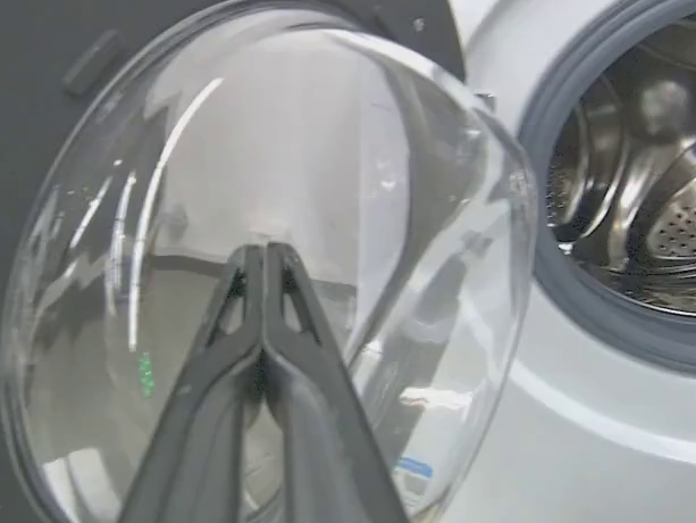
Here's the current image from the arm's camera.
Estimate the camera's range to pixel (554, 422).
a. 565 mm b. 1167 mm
a
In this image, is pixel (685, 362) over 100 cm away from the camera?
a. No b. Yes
a
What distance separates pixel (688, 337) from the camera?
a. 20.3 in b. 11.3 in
a
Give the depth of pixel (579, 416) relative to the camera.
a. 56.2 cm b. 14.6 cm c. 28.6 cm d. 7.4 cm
a
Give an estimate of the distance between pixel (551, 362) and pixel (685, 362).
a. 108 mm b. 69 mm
a
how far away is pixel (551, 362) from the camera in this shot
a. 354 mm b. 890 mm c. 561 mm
c
